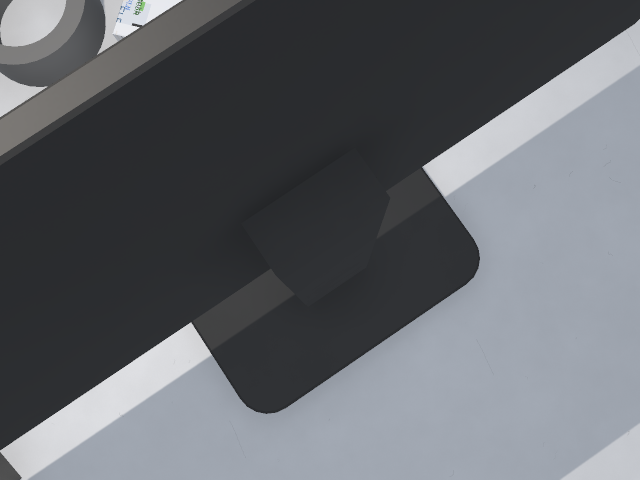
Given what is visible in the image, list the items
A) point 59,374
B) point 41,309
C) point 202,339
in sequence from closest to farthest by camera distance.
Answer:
point 41,309 < point 59,374 < point 202,339

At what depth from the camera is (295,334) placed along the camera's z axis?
1.767 feet

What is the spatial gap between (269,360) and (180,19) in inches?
16.83

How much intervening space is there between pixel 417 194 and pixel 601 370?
0.196 metres

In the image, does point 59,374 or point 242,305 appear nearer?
point 59,374

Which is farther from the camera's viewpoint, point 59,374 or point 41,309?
point 59,374

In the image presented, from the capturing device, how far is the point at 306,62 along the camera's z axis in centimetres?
17.4

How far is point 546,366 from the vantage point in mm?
539

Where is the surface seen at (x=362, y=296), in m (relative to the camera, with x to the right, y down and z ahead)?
(0.033, 0.044, 0.541)

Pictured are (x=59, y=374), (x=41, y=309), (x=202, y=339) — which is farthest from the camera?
(x=202, y=339)

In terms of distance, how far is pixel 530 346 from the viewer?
21.32 inches

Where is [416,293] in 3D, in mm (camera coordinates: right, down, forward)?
(75, 42, 540)

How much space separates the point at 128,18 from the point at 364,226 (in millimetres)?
319

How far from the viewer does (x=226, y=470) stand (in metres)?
0.535

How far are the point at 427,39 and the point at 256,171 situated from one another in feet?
0.227

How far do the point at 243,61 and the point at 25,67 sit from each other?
45.5 centimetres

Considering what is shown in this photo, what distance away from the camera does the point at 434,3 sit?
0.193m

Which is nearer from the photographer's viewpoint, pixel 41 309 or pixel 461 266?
pixel 41 309

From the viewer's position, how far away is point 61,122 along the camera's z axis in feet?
0.424

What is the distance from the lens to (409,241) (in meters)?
0.546

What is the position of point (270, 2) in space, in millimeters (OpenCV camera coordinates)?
(-10, -46, 136)

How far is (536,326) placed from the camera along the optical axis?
1.783ft

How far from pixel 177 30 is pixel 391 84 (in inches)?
4.71
